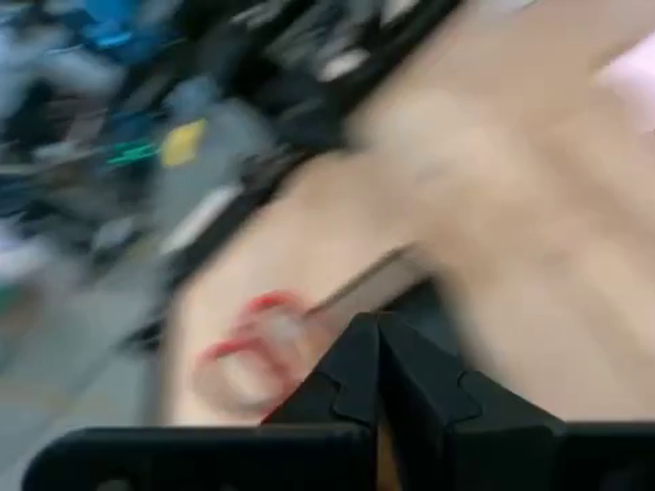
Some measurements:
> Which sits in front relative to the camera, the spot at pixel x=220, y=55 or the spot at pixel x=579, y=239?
the spot at pixel x=579, y=239
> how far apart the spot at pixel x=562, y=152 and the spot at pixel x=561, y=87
69mm
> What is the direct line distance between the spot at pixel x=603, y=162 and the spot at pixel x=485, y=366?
168mm
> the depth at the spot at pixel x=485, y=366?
307mm
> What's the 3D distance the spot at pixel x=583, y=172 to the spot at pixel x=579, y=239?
55mm
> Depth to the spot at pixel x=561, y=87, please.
373mm
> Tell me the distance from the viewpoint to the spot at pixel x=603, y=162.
314mm
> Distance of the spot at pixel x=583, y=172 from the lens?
322mm
